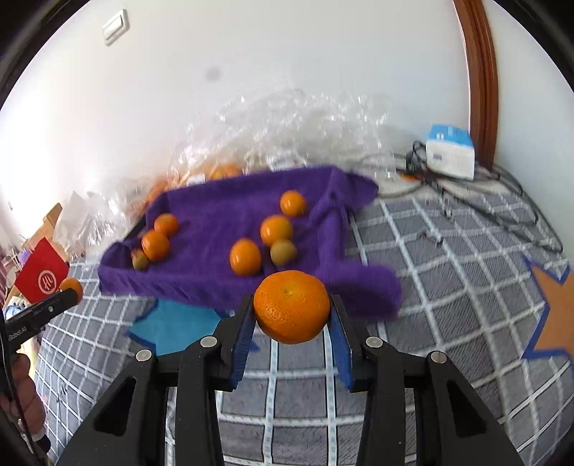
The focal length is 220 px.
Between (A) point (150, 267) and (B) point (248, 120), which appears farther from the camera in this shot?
(B) point (248, 120)

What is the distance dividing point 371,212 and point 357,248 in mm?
62

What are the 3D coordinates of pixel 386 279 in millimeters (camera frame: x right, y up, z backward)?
(70, -26, -151)

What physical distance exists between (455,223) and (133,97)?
0.692 meters

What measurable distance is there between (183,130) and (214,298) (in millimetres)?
433

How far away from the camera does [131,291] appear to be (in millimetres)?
231

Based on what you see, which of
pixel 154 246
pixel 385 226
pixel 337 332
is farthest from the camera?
pixel 154 246

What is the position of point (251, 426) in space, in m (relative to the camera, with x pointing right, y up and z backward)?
(-0.028, -0.128, -0.115)

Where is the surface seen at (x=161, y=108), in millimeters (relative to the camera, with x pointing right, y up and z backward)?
(-305, 320, -380)

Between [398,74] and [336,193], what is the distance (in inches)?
13.82

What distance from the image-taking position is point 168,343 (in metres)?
0.179

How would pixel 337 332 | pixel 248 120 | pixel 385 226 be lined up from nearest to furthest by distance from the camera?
pixel 337 332 → pixel 385 226 → pixel 248 120

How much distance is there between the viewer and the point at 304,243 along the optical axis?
0.234 metres

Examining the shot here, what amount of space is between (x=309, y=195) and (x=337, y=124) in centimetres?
15.4

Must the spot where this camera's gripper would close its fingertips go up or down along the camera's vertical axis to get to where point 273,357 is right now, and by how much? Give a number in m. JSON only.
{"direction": "down", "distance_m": 0.052}

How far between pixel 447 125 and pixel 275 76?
0.364 meters

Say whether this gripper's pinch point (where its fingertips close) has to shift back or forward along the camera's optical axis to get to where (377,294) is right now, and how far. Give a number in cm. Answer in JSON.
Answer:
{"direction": "forward", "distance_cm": 2.3}

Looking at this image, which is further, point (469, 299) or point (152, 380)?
point (469, 299)

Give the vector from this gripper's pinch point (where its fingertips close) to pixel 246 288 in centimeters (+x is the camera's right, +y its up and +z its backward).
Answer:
(-3.6, 0.2, -3.9)

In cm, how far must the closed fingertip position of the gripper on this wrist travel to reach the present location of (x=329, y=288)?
3.6

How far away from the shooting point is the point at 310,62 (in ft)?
1.056

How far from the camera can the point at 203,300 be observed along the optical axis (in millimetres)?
193

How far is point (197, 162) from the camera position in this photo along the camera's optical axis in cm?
40.5

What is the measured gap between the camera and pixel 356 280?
0.498 ft

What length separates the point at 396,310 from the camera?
0.509 ft

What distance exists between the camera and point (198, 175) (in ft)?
1.281

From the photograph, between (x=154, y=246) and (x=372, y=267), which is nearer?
(x=372, y=267)
